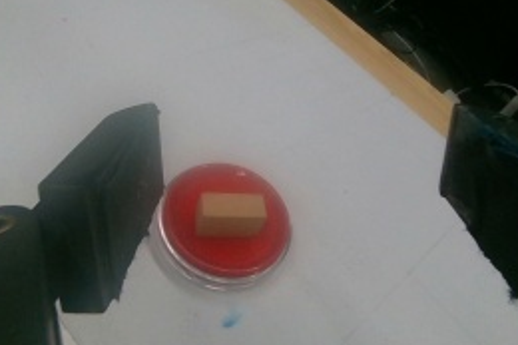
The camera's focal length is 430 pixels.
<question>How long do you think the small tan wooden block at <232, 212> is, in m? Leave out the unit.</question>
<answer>0.036</answer>
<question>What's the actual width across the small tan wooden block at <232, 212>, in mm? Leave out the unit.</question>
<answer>24</answer>
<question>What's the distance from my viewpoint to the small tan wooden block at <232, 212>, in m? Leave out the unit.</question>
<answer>0.230</answer>
